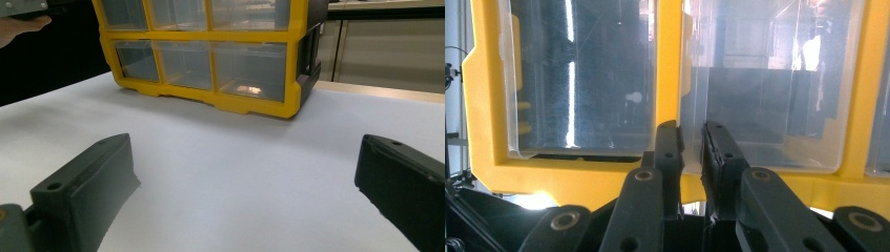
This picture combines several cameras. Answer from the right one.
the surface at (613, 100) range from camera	11.4cm
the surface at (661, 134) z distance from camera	9.0cm
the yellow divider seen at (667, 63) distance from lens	9.3cm
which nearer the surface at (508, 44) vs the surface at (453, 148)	the surface at (508, 44)
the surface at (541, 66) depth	12.7cm
